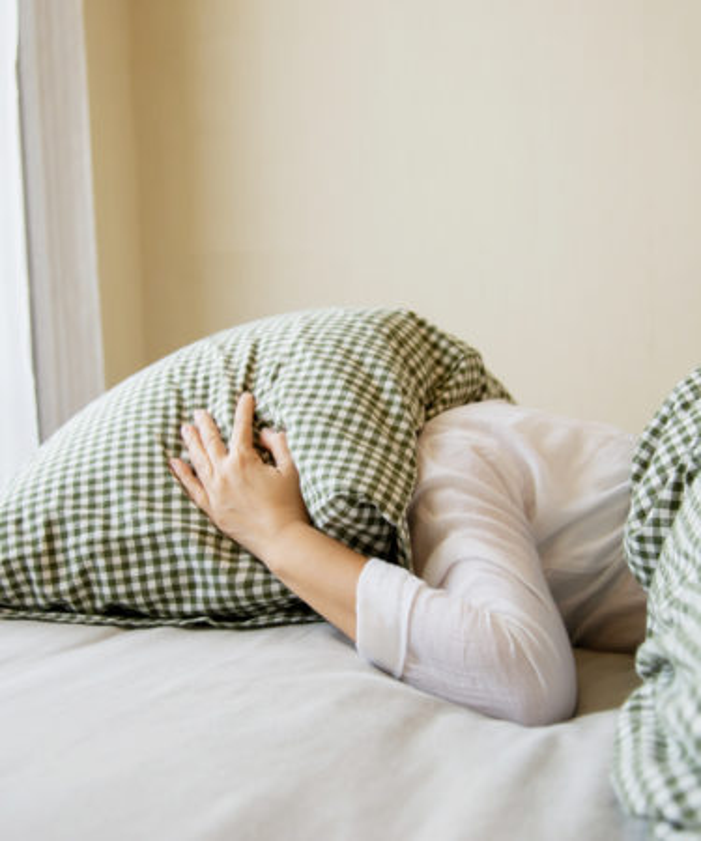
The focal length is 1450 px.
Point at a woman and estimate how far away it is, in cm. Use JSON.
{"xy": [466, 544], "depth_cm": 149.8}
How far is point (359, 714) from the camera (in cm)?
131.8
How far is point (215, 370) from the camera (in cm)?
171.2
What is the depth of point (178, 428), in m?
1.67
